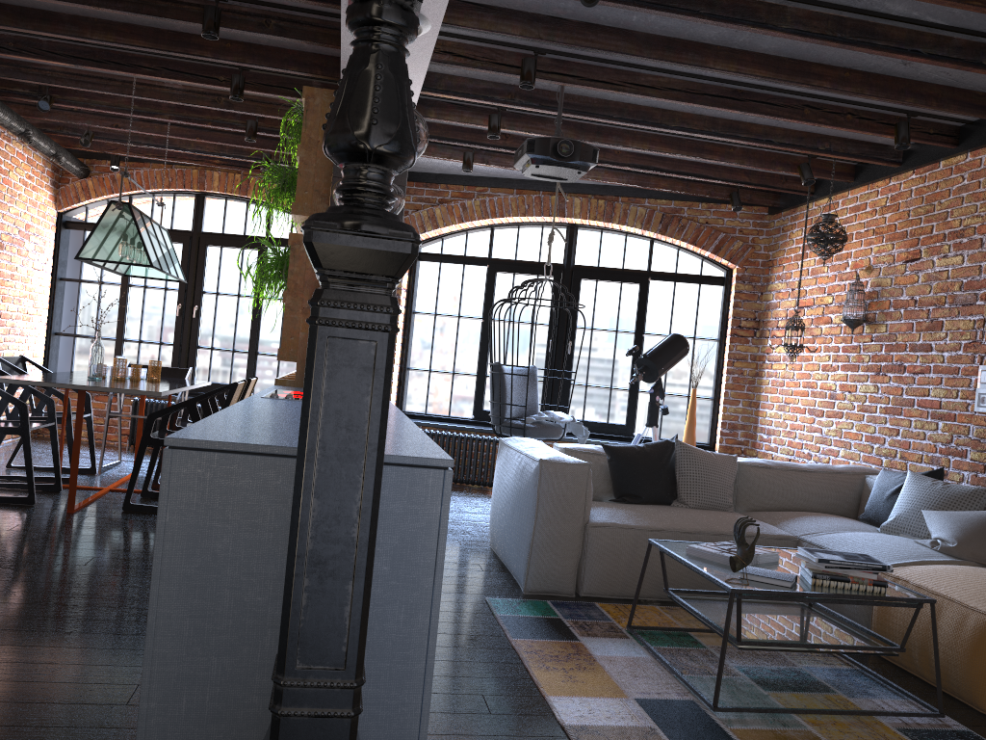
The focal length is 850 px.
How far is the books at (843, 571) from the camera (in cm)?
307.6
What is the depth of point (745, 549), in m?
2.857
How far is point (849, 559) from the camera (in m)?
3.049
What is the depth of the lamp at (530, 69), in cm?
445.6
